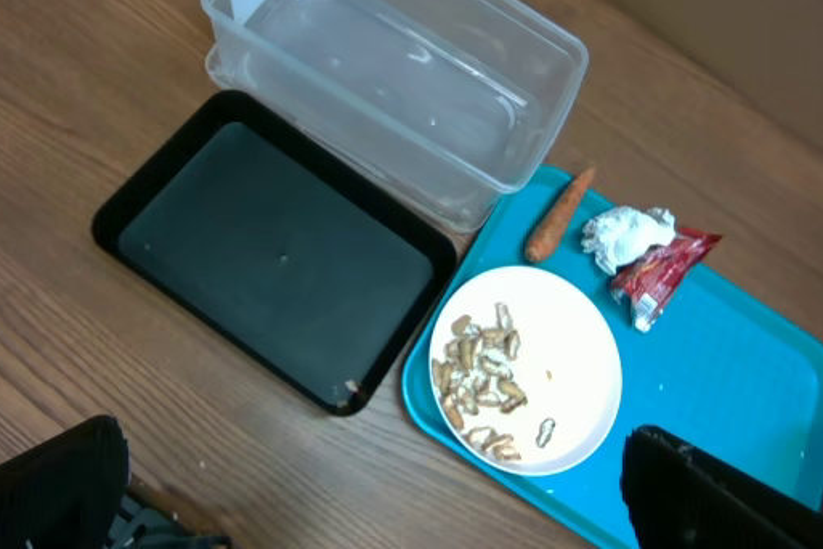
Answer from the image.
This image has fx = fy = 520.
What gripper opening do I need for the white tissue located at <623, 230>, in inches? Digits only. 2.0
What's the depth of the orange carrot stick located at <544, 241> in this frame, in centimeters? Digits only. 50.5
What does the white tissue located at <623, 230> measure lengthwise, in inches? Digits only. 3.5
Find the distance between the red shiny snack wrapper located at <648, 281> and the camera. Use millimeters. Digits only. 514
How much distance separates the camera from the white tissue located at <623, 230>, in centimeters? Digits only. 51.1
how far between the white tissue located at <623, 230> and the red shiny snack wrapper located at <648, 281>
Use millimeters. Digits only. 58
